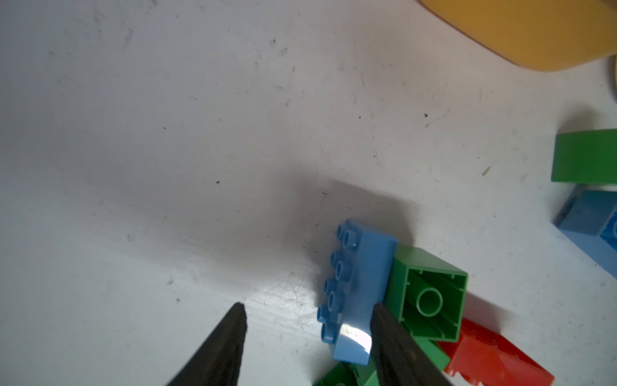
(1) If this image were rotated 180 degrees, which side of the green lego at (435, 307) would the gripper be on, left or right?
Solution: right
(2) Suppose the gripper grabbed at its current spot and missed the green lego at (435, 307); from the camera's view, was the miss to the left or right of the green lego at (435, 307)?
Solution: left
